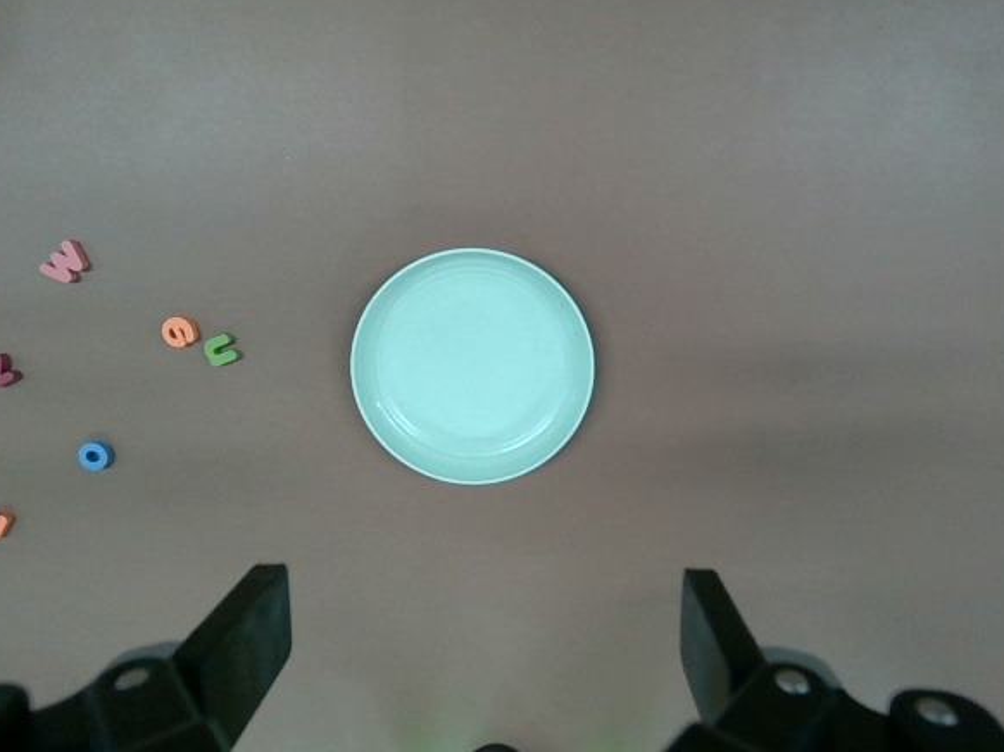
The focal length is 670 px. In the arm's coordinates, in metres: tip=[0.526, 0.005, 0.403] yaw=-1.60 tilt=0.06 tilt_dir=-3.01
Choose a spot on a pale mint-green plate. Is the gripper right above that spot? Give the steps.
Pale mint-green plate: pixel (471, 347)
Spot straight below the gripper: (512, 327)
Gap right in the picture ~ -0.035 m
Gap up in the picture ~ -0.016 m
Picture right, in the arm's axes = (cos(yaw), sin(yaw)) = (cos(-1.60), sin(-1.60)) = (-0.029, -1.000)
Picture up, in the arm's axes = (-sin(yaw), cos(yaw)) = (1.000, -0.029)
Move = gap right * picture right + gap up * picture up = -0.035 * (-0.029, -1.000) + (-0.016) * (1.000, -0.029) = (-0.015, 0.035) m
Goal = tip + move = (0.526, 0.005) + (-0.015, 0.035) = (0.511, 0.040) m
Distance to move = sqrt((-0.015)**2 + 0.035**2) = 0.038 m
Lined up (within 0.02 m)? 0.038 >= 0.02, so no
